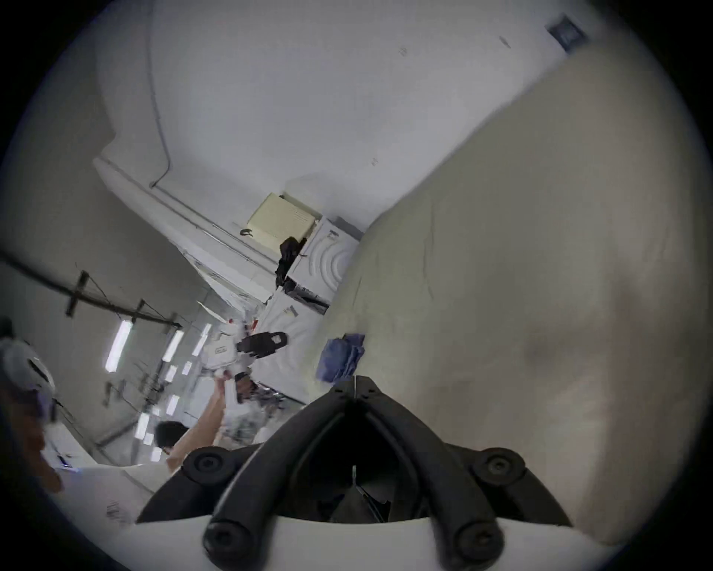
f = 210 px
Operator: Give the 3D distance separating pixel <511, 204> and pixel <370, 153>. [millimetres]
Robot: Looks like 951 millimetres.
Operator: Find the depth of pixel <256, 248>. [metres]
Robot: 2.108 metres or so.
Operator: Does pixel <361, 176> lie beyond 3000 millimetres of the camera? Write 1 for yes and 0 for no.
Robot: 0
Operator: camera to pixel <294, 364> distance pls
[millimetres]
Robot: I'd say 1183 millimetres.
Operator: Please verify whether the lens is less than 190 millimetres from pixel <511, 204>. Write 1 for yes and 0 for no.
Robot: 0
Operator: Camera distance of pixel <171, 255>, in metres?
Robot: It's about 3.316 metres away.
